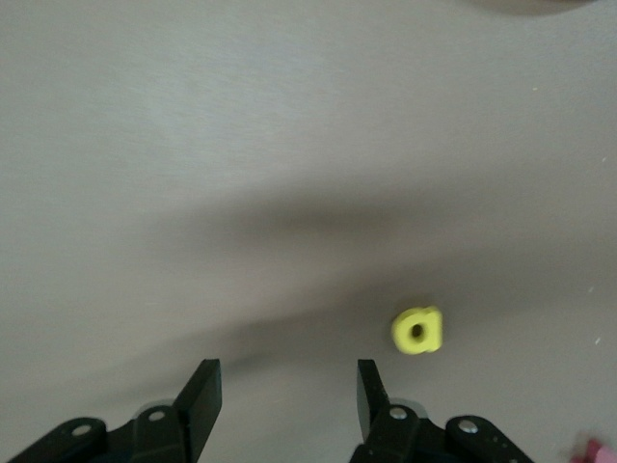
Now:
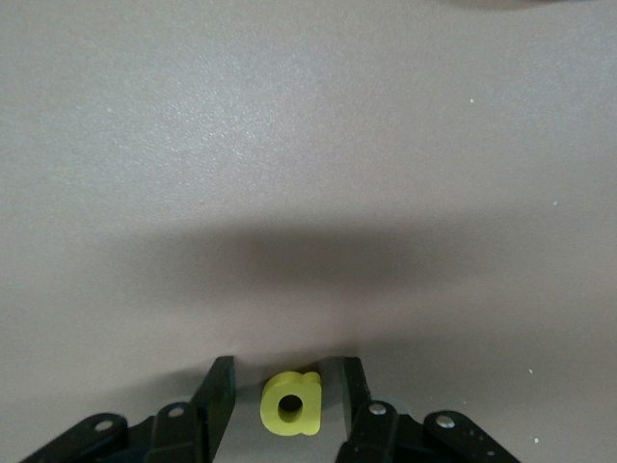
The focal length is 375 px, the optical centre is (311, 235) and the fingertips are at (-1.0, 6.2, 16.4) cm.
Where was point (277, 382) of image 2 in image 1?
[407, 316]
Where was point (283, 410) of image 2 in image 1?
[412, 335]
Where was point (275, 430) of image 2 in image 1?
[407, 351]
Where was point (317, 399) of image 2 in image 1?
[437, 325]
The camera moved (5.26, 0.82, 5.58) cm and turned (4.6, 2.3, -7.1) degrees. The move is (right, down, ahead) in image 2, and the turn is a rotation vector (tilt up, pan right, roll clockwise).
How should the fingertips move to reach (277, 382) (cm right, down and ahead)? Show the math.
In image 1: (407, 316)
Lens distortion: small
With the camera's turn undone = (407, 316) rotated by (-4.6, -2.3, 7.1) degrees = (380, 358)
Disparity in x = 380 - 277 = 103 px
Pixels from centre = 380 - 311 = 69 px
Depth = (focal length * move right - pixels from centre * move ahead) / disparity = (375 * 5.26 - 69 * 5.58) / 103 = (1972.5 - 385.02) / 103 = 1587.48 / 103 = 15.4 cm
Right of the camera = (x - centre x) * depth / focal length = (277 - 311) * 15.4 / 375 = -1.4 cm
Down from the camera = (y - centre y) * depth / focal length = (382 - 235) * 15.4 / 375 = 6.0 cm
From the fingertips = (right, down, depth) - fingertips = (-1.4, 6.0, 15.4) - (-1.0, 6.2, 16.4) = (-0.4, -0.2, -1.0) cm
Between the fingers? yes
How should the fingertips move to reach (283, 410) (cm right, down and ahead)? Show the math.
In image 1: (412, 335)
Lens distortion: small
With the camera's turn undone = (412, 335) rotated by (-4.6, -2.3, 7.1) degrees = (383, 378)
Disparity in x = 383 - 283 = 100 px
Pixels from centre = 383 - 311 = 72 px
Depth = (focal length * move right - pixels from centre * move ahead) / disparity = (375 * 5.26 - 72 * 5.58) / 100 = (1972.5 - 401.76) / 100 = 1570.74 / 100 = 15.7 cm
Right of the camera = (x - centre x) * depth / focal length = (283 - 311) * 15.7 / 375 = -1.2 cm
Down from the camera = (y - centre y) * depth / focal length = (410 - 235) * 15.7 / 375 = 7.3 cm
From the fingertips = (right, down, depth) - fingertips = (-1.2, 7.3, 15.7) - (-1.0, 6.2, 16.4) = (-0.2, 1.1, -0.7) cm
Between the fingers? maybe
